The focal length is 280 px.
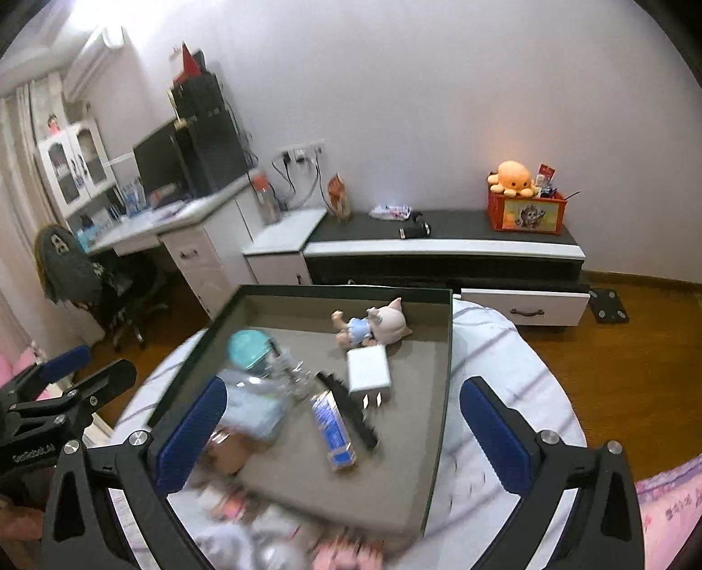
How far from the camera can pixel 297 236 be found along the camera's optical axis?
122.5 centimetres

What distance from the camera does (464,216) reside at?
1.172m

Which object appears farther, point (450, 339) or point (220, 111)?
point (220, 111)

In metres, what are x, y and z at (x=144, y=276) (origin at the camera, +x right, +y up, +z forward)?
(-1.437, 0.081, 1.568)

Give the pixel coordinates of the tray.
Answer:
(446,375)

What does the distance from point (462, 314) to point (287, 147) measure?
1247 millimetres

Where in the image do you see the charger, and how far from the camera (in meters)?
(368, 367), 0.264 meters

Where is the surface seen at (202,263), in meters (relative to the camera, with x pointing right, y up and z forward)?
(-0.654, 0.103, 1.110)

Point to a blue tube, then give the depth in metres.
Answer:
[333, 426], 0.226 metres

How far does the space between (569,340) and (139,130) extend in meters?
2.774

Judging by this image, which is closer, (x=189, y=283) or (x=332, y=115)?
(x=332, y=115)

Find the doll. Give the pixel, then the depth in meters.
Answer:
(373, 327), 0.298 meters

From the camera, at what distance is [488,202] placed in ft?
3.841

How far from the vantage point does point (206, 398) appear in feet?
0.283

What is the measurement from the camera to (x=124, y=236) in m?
1.157

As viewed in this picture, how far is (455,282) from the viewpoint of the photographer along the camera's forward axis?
1.040m

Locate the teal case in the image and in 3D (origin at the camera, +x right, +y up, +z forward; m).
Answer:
(249, 347), at (-0.116, -0.071, 0.301)

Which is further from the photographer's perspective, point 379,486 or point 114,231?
point 114,231

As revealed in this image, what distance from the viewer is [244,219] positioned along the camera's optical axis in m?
1.231

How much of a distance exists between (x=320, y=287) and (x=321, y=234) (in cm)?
95.3

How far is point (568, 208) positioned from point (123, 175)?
9.749ft

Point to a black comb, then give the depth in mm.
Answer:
(351,413), 233 mm

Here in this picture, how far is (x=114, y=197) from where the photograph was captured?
164.0 cm
